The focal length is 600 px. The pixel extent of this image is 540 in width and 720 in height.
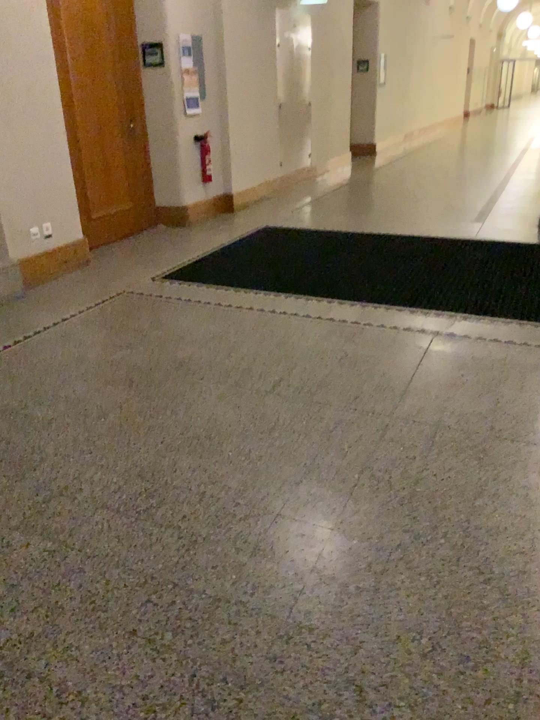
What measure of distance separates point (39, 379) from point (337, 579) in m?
1.94

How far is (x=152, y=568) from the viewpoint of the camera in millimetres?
1815

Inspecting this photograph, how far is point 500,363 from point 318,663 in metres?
2.03

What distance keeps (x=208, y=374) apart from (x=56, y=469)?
0.96 meters

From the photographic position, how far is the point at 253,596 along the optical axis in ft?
5.59

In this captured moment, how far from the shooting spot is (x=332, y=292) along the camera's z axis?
4129 millimetres

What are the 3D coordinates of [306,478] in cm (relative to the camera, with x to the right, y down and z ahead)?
(14, 47, 222)

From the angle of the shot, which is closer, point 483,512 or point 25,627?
point 25,627

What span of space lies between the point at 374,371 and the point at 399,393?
258mm

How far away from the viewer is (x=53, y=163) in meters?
4.58

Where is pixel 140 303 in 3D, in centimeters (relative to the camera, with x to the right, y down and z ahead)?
(-87, -33, 403)

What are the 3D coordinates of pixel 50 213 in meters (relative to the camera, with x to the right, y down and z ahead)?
(-1.69, -1.07, 4.60)

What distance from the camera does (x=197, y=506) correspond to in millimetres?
2088

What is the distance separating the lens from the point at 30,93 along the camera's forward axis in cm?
426

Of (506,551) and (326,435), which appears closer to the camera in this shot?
(506,551)

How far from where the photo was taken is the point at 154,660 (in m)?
1.53

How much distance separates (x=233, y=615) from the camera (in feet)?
5.39

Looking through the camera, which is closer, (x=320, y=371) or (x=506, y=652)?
(x=506, y=652)

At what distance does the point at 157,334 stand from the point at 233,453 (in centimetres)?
135

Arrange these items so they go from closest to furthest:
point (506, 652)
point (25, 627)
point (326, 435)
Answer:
point (506, 652), point (25, 627), point (326, 435)

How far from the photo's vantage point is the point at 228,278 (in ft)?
14.6

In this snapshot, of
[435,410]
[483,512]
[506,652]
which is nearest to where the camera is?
[506,652]

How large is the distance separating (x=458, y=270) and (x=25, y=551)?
363 centimetres
